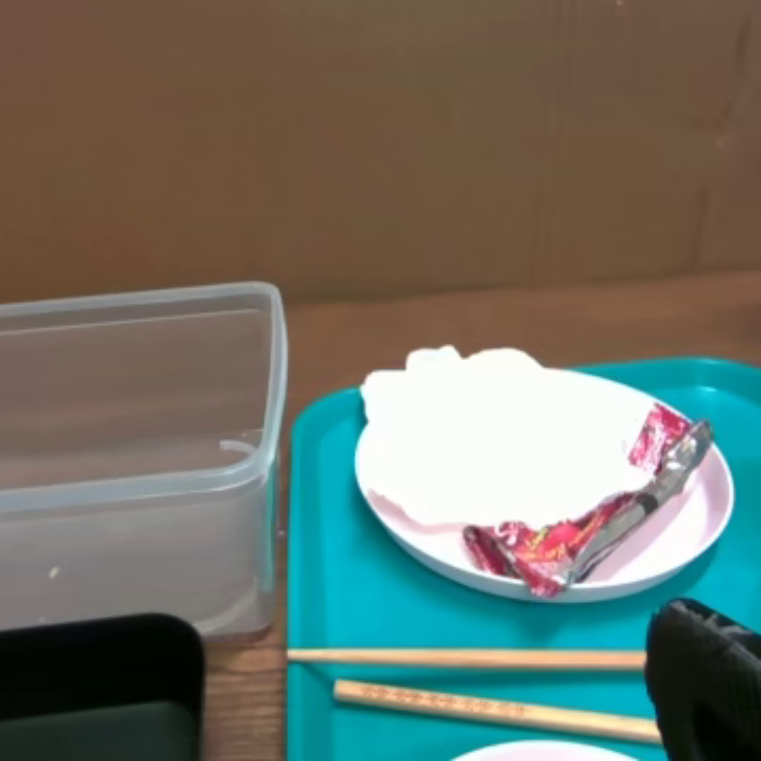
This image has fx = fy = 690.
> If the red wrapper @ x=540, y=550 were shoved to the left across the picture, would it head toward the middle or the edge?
The middle
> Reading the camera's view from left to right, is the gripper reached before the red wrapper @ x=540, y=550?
Yes
